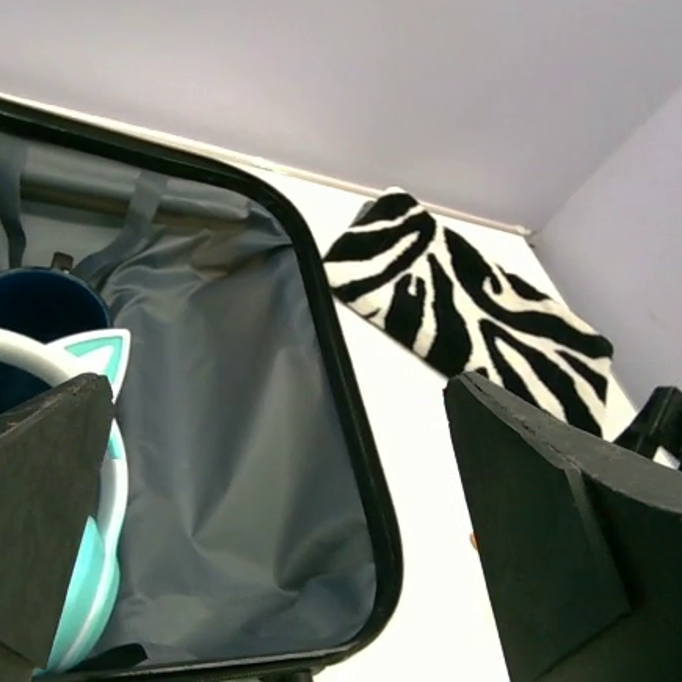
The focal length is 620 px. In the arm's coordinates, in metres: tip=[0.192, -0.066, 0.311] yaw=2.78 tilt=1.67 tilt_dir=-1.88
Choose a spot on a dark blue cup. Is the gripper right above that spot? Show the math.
Dark blue cup: at (44, 304)
Going straight down, the gripper lands at: (81, 655)
Offset right in the picture ≈ -0.079 m
Offset up in the picture ≈ 0.221 m
Picture right, in the arm's axes = (cos(yaw), sin(yaw)) = (cos(2.78), sin(2.78)) = (-0.935, 0.354)
Picture up, in the arm's axes = (-sin(yaw), cos(yaw)) = (-0.354, -0.935)
Move = offset right × picture right + offset up × picture up = -0.079 × (-0.935, 0.354) + 0.221 × (-0.354, -0.935) = (-0.004, -0.235) m
New position = tip + move = (0.192, -0.066) + (-0.004, -0.235) = (0.188, -0.301) m
Distance to move = √((-0.004)² + (-0.235)²) = 0.235 m
Lined up (within 0.02 m)? 0.235 ≥ 0.02, so no
